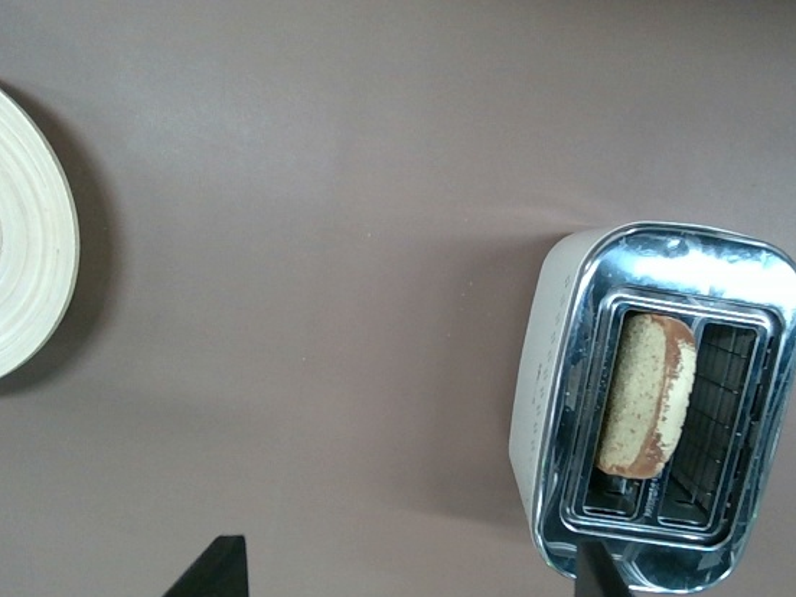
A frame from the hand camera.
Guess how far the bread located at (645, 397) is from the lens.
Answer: Roughly 13.2 inches from the viewpoint.
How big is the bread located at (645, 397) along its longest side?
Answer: About 3.9 inches, I think.
